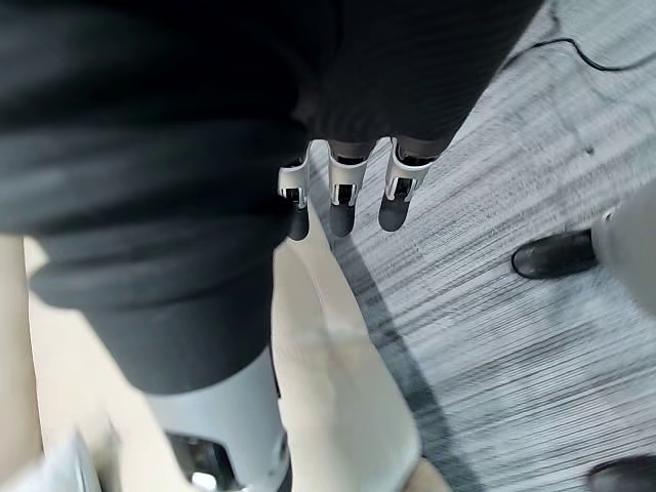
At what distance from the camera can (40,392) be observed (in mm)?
561

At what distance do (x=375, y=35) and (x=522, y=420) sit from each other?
64.0 cm

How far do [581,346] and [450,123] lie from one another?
56.2 cm

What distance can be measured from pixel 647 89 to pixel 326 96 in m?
0.660

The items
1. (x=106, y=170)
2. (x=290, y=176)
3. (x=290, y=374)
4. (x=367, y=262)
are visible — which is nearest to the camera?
(x=106, y=170)

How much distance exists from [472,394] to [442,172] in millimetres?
413

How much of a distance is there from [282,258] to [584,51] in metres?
0.597

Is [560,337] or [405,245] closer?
[560,337]

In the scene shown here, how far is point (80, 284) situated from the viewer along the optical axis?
0.174 feet

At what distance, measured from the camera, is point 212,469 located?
75 mm

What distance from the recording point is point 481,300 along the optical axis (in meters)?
0.551

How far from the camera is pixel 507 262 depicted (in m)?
0.534

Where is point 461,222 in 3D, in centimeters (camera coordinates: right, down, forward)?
(26.3, -6.6, 57.6)

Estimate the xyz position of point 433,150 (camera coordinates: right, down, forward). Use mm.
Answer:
(41, -40, 114)

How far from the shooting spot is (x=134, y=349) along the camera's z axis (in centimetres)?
6.3

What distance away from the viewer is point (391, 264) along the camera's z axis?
0.642m

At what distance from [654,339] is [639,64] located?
41.5cm

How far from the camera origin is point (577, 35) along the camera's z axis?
499 millimetres

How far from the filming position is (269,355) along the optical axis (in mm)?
79

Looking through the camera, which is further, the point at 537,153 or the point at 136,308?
the point at 537,153

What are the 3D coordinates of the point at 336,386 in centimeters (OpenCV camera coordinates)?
(2.2, 17.7, 42.5)

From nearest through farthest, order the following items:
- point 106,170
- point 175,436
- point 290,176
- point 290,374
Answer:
point 106,170
point 175,436
point 290,176
point 290,374

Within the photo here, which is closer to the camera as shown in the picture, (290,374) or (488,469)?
(290,374)
